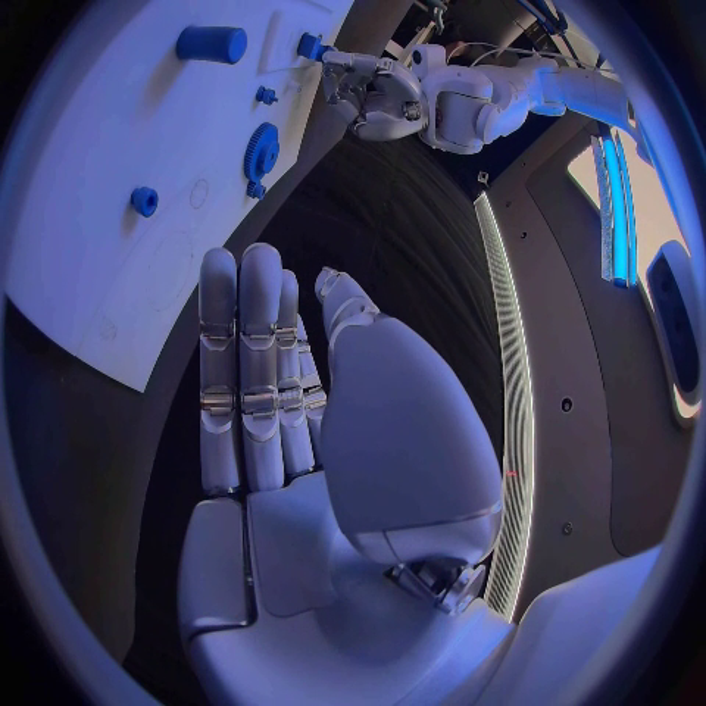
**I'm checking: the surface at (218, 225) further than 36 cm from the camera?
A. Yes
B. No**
B. No

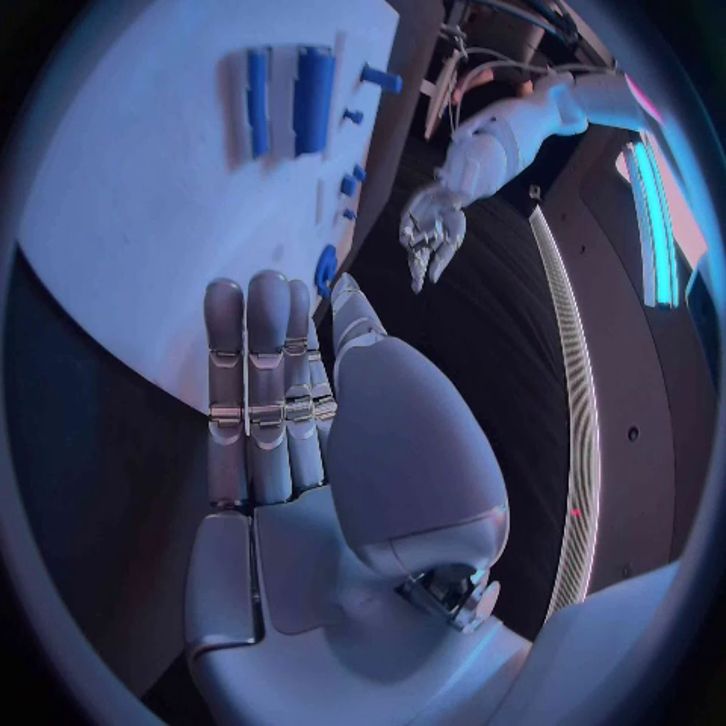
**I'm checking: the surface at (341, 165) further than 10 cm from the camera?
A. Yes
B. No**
A. Yes

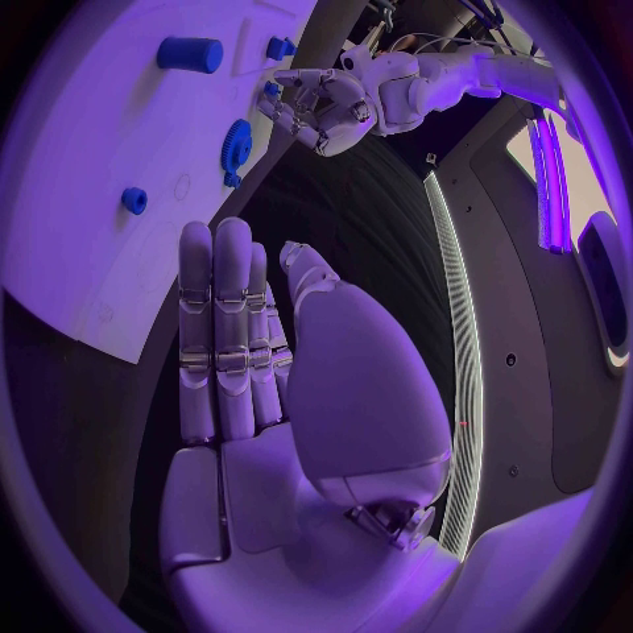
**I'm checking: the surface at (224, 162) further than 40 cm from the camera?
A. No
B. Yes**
A. No

